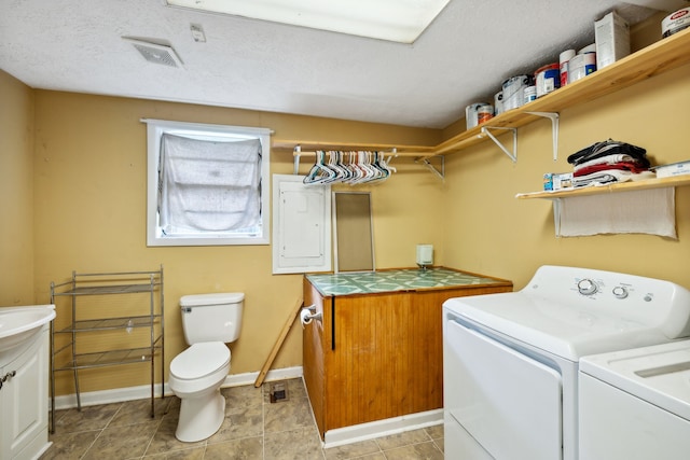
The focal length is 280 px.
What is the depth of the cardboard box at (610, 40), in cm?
128.5
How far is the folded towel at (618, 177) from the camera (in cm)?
117.7
